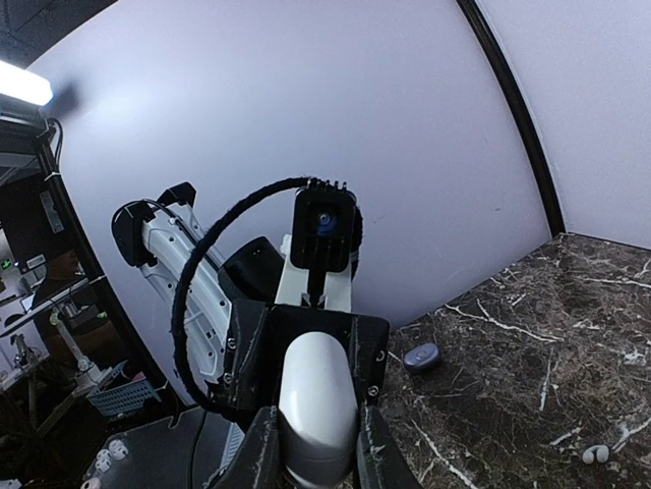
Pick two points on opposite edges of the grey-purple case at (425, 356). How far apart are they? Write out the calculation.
Physical size: about 6.2 cm
Endpoints: (403, 365), (440, 351)
Size in pixels = sqrt((440 - 403)^2 + (365 - 351)^2) = 40 px
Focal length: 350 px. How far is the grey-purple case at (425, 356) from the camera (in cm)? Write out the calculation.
Depth = focal length * physical size / size in pixels = 350 * 6.2 / 40 = 54.2 cm
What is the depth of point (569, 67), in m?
0.482
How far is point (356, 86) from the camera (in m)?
0.652
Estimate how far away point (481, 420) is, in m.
0.360
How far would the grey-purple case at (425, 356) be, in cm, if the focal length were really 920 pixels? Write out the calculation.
Depth = focal length * physical size / size in pixels = 920 * 6.2 / 40 = 142.6 cm
